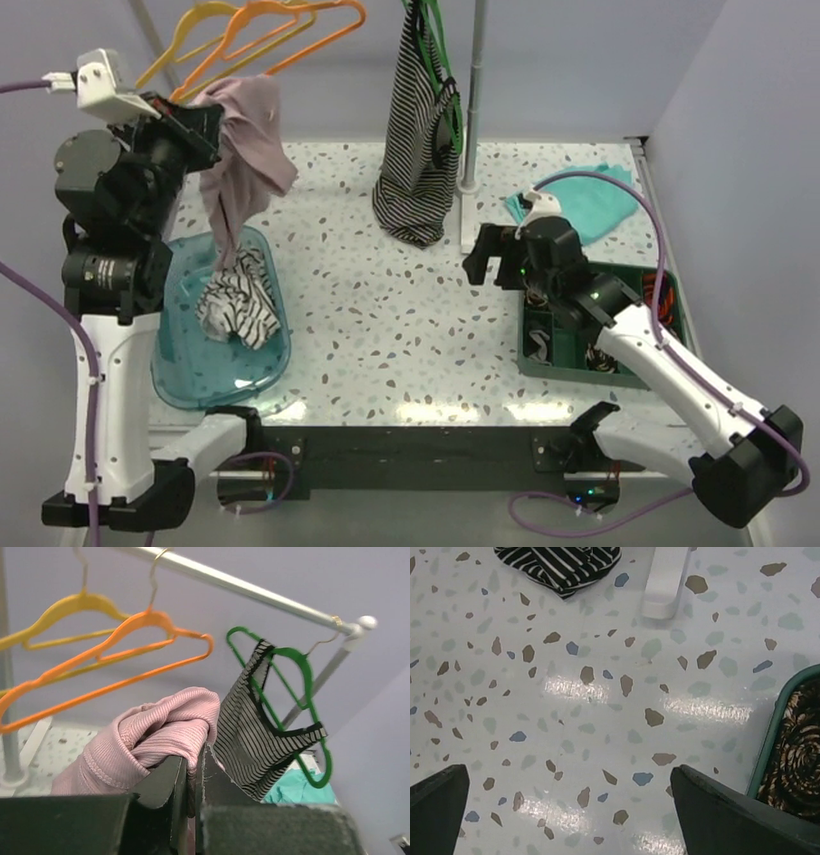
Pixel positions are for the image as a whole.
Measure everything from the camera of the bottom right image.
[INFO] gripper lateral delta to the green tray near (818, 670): right: 14.9 cm
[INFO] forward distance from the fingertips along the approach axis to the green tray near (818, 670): 8.1 cm
